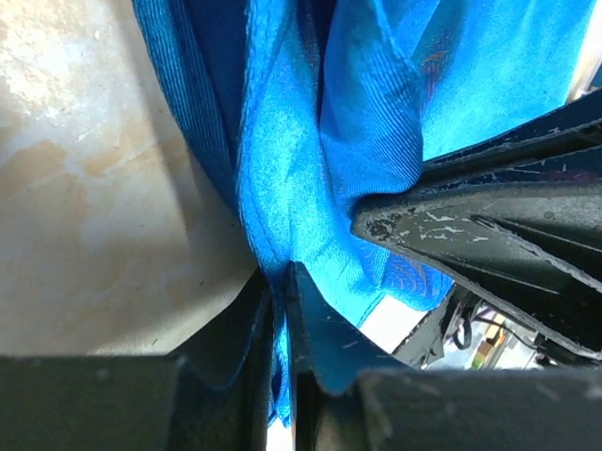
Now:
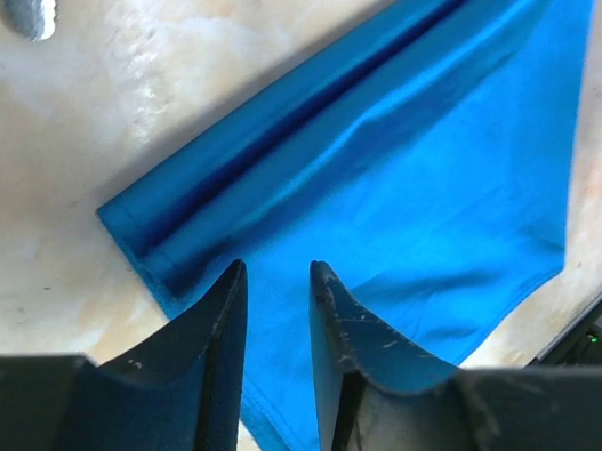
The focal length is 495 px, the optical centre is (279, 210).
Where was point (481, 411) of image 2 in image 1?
on the gripper
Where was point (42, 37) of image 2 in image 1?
out of view
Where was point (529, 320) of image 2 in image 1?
hidden
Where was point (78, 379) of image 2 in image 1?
on the gripper
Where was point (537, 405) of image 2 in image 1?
on the gripper
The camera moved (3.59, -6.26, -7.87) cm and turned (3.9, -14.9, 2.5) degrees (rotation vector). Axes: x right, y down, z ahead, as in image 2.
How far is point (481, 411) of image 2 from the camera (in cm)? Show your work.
In image 1: it moves with the camera, so can't triangulate
Estimated depth ~ 3.1 cm
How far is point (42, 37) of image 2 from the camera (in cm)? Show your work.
In image 1: out of view, so can't triangulate
Estimated depth ~ 10.7 cm
